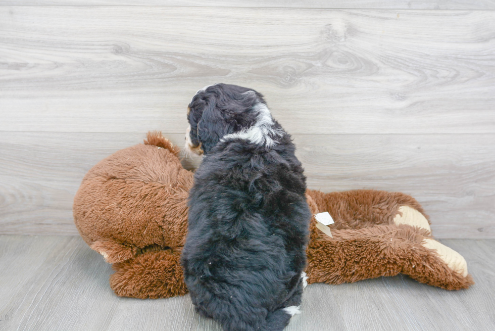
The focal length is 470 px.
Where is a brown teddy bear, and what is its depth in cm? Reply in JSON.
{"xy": [158, 229], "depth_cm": 76.6}
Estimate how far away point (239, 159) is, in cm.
66.2
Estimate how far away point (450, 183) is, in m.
0.920
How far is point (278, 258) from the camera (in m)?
0.632
